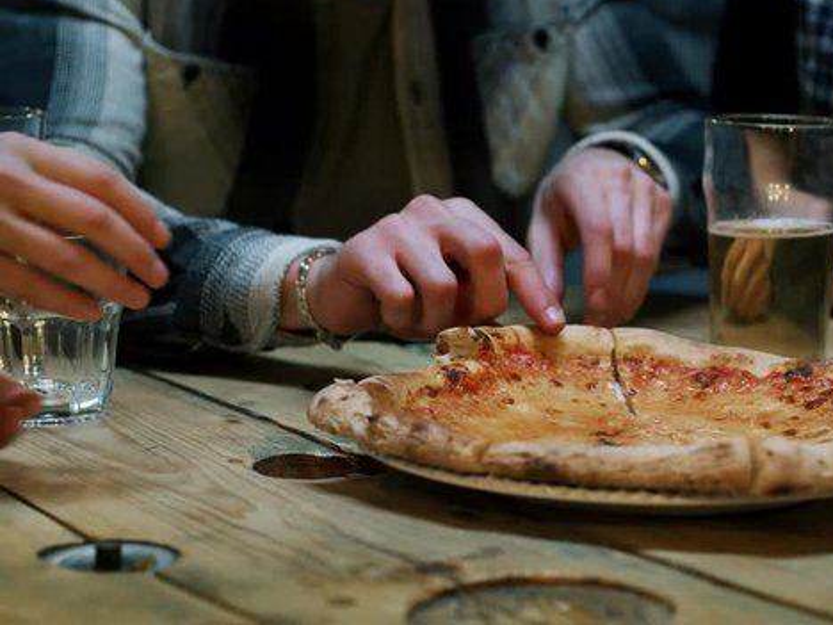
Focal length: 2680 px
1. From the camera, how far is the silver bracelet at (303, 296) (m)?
1.523 meters.
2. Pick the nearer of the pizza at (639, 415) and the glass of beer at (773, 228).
The pizza.
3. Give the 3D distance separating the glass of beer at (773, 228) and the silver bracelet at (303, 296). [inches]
10.6 inches.
